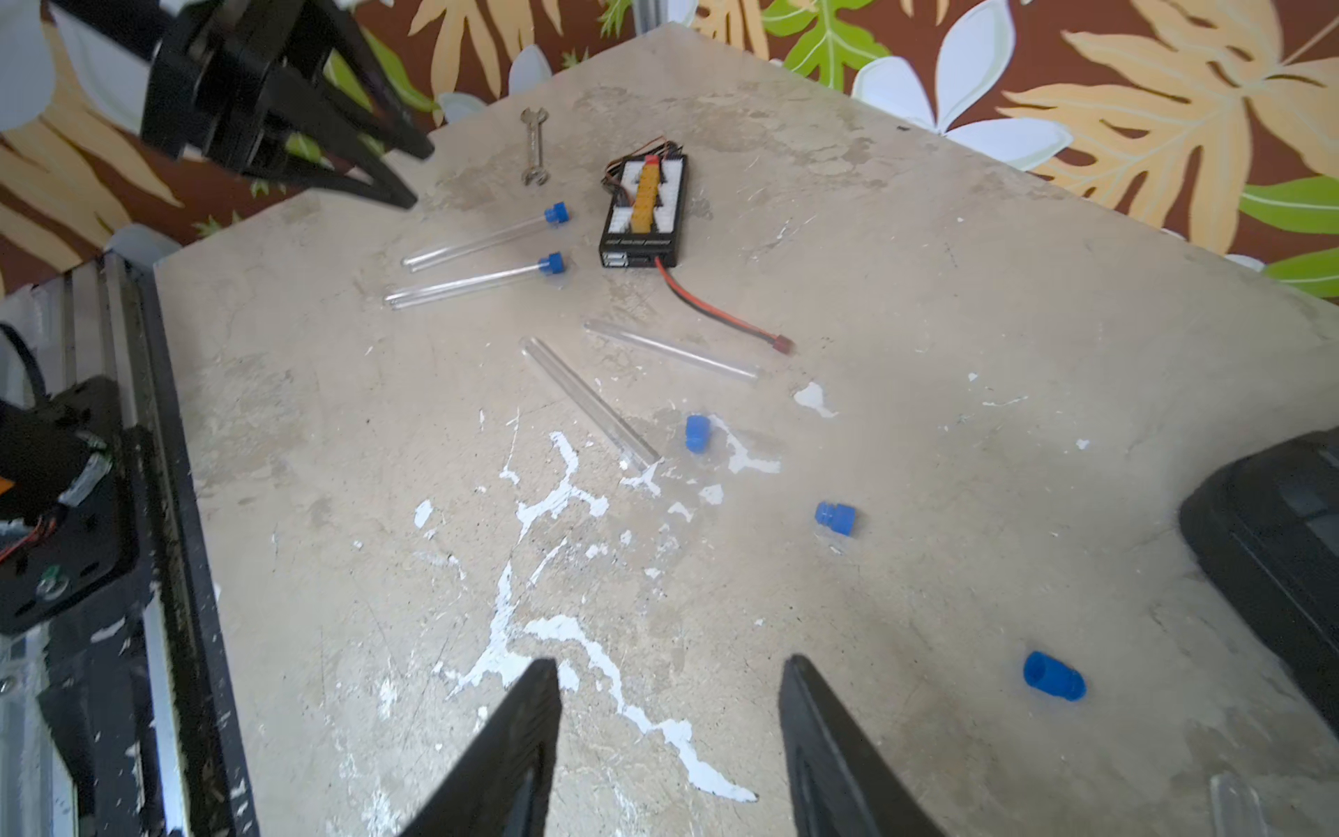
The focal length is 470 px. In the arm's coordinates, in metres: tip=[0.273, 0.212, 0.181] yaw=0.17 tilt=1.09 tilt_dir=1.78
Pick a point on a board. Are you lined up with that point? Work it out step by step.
Board: at (643, 217)
Going straight down, the gripper lands at: (695, 740)
Error right in the picture: about -0.036 m
Error up in the picture: about 0.360 m
Picture right, in the arm's axes = (cos(yaw), sin(yaw)) = (cos(0.17), sin(0.17)) = (0.986, 0.169)
Picture up, in the arm's axes = (-sin(yaw), cos(yaw)) = (-0.169, 0.986)
Move = error right * picture right + error up * picture up = -0.036 * (0.986, 0.169) + 0.360 * (-0.169, 0.986) = (-0.096, 0.349) m
Target = tip + move = (0.273, 0.212) + (-0.096, 0.349) = (0.177, 0.561) m
Distance to move = sqrt((-0.096)^2 + 0.349^2) = 0.362 m
Lined up (within 0.02 m)? 0.362 >= 0.02, so no
